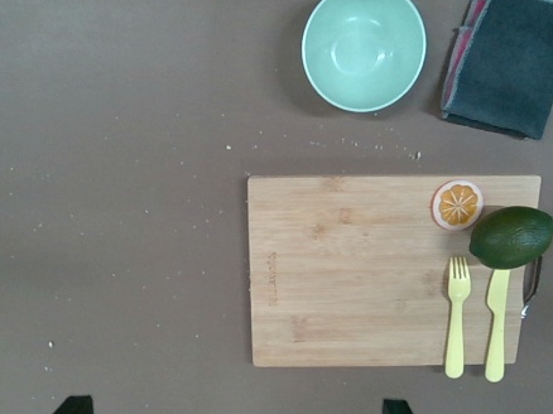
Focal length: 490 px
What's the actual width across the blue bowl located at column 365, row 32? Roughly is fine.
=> 12 cm.
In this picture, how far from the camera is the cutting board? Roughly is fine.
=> 57 cm.
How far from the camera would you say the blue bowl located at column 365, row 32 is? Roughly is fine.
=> 50 cm.
